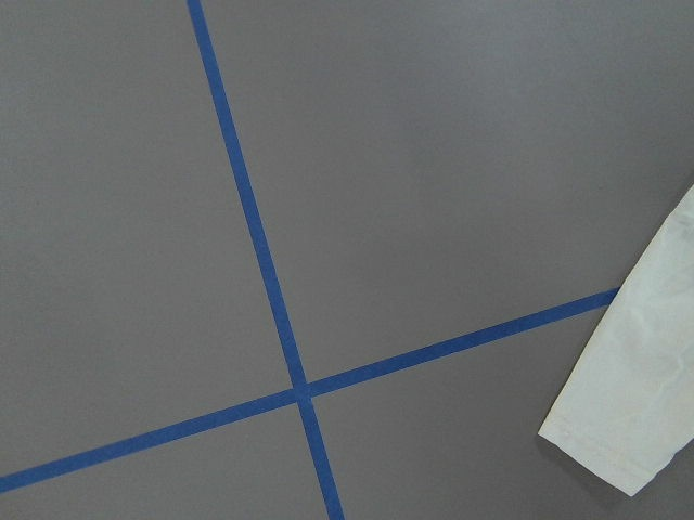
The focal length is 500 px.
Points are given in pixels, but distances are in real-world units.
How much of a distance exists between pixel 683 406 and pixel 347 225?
0.880 feet

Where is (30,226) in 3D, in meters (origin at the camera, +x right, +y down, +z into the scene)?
(-0.222, -0.025, 0.352)

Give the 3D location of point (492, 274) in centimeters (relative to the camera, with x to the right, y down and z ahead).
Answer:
(10.5, 0.8, 36.6)

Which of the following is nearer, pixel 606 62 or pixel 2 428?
pixel 2 428

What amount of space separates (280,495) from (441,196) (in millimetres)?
237

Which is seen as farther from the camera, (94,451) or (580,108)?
(580,108)

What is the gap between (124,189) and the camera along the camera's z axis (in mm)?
360

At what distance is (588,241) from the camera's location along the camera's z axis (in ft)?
1.228

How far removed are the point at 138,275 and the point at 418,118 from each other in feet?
0.765

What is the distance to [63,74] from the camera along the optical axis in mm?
369

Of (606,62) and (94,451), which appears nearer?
(94,451)

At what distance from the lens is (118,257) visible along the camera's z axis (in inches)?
13.88

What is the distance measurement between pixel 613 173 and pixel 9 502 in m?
0.482

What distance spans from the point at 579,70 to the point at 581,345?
212 mm

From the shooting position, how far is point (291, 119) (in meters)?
0.375

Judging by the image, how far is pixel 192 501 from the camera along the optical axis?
1.092 ft

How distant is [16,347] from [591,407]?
1.300 ft

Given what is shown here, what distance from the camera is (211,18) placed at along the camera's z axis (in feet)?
1.255

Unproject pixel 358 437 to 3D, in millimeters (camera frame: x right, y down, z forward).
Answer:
(7, 119, 345)

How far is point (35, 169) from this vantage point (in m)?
0.358

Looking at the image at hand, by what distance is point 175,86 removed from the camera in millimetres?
373
